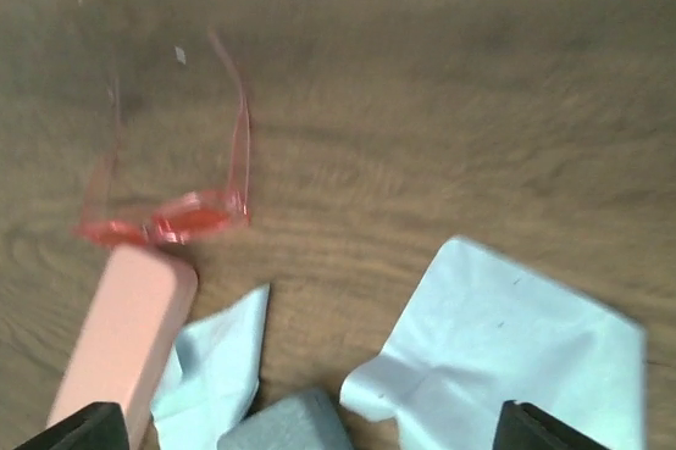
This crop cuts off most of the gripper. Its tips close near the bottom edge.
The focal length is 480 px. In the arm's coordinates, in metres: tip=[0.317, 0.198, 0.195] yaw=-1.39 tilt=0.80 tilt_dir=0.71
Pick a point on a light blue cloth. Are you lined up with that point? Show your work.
Light blue cloth: at (488, 333)
Going straight down, the gripper lands at: (467, 395)
Gap right in the picture: about 0.013 m
Gap up in the picture: about 0.032 m
Picture right, in the arm's axes = (cos(yaw), sin(yaw)) = (cos(-1.39), sin(-1.39)) = (0.180, -0.984)
Picture up, in the arm's axes = (-sin(yaw), cos(yaw)) = (0.984, 0.180)
Move = gap right * picture right + gap up * picture up = 0.013 * (0.180, -0.984) + 0.032 * (0.984, 0.180) = (0.034, -0.007) m
Target = tip + move = (0.317, 0.198) + (0.034, -0.007) = (0.351, 0.191) m
Length of the move = sqrt(0.034^2 + (-0.007)^2) = 0.035 m
Lined up (within 0.02 m)? 0.035 >= 0.02, so no
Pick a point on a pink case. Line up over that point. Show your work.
Pink case: at (147, 290)
Going straight down, the gripper lands at: (467, 395)
Gap right in the picture: about -0.202 m
Gap up in the picture: about 0.065 m
Picture right, in the arm's axes = (cos(yaw), sin(yaw)) = (cos(-1.39), sin(-1.39)) = (0.180, -0.984)
Picture up, in the arm's axes = (-sin(yaw), cos(yaw)) = (0.984, 0.180)
Move = gap right * picture right + gap up * picture up = -0.202 * (0.180, -0.984) + 0.065 * (0.984, 0.180) = (0.028, 0.210) m
Target = tip + move = (0.317, 0.198) + (0.028, 0.210) = (0.345, 0.408) m
Length of the move = sqrt(0.028^2 + 0.210^2) = 0.212 m
Already lined up (within 0.02 m)? 0.212 >= 0.02, so no
